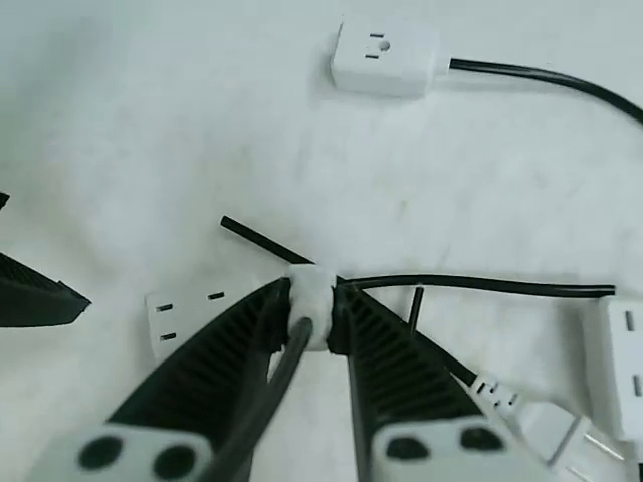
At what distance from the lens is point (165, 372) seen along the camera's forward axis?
9.4cm

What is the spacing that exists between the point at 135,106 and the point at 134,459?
0.24m

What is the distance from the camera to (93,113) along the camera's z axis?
10.47 inches

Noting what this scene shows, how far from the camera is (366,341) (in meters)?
0.11

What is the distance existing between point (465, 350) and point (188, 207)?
0.15m

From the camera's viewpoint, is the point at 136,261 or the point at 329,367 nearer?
the point at 329,367

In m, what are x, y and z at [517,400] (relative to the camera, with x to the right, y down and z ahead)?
(0.070, 0.060, 0.171)

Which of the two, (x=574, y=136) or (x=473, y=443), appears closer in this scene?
(x=473, y=443)

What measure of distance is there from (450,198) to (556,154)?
0.05 metres

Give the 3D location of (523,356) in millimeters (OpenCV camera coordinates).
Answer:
(78, 47, 186)

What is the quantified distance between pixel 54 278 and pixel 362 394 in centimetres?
20.2

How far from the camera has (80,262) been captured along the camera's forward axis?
23.1 centimetres

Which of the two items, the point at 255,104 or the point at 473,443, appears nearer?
the point at 473,443

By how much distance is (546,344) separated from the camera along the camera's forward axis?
7.33 inches

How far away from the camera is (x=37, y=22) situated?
303 mm

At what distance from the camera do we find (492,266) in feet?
0.66

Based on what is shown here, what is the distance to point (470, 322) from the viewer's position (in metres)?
0.19

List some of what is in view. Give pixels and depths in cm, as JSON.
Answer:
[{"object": "small white plug", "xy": [310, 283], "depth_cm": 13.1}, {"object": "white socket", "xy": [185, 316], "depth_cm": 21.3}, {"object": "table", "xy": [150, 119], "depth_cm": 25.9}]
